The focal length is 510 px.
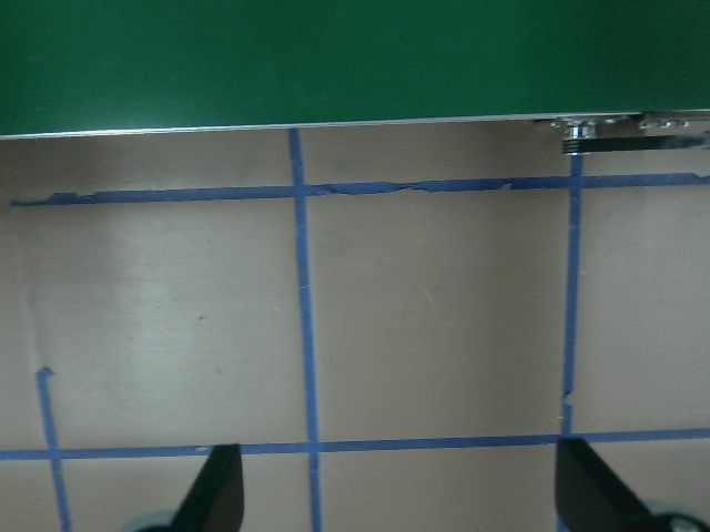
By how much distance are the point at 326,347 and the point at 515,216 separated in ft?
0.672

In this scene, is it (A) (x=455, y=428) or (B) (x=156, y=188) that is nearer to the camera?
(B) (x=156, y=188)

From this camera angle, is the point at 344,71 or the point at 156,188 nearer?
the point at 344,71

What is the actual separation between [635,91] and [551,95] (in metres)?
0.059

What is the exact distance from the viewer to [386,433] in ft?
1.592

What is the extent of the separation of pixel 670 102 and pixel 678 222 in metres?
0.134

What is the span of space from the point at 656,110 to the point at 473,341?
23.5 centimetres

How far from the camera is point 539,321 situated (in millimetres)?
467

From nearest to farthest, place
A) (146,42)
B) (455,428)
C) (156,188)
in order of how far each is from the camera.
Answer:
(146,42) < (156,188) < (455,428)

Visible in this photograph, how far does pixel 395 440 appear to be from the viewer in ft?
1.596

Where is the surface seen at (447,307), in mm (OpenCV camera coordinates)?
(80, 38, 463)

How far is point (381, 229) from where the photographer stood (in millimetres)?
450

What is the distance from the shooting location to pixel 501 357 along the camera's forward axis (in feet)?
1.551

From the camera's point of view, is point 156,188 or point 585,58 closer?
point 585,58

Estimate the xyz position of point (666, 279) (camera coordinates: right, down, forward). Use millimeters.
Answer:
(276, 13, 461)

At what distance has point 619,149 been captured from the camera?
39.4 centimetres

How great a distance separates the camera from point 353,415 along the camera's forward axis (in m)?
0.481

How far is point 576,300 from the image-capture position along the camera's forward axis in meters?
0.464

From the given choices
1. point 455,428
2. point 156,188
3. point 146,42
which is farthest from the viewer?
point 455,428

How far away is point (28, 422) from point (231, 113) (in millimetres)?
358

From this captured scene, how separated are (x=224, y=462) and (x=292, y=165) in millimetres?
336

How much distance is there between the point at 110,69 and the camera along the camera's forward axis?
355 millimetres

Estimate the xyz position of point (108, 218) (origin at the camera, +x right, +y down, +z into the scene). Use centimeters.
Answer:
(-21.8, -4.0, 44.5)
